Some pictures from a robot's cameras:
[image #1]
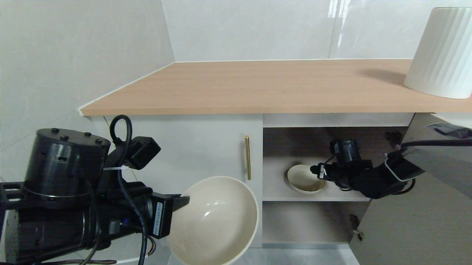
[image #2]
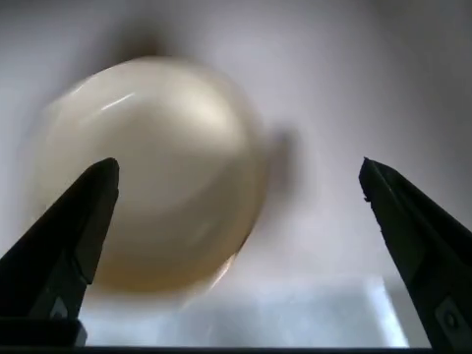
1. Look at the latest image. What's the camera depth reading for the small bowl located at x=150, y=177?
around 8.2 in
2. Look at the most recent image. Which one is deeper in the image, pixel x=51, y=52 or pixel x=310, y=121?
pixel x=51, y=52
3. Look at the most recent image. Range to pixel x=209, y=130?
around 8.2 in
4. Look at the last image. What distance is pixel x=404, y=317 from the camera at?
around 7.3 in
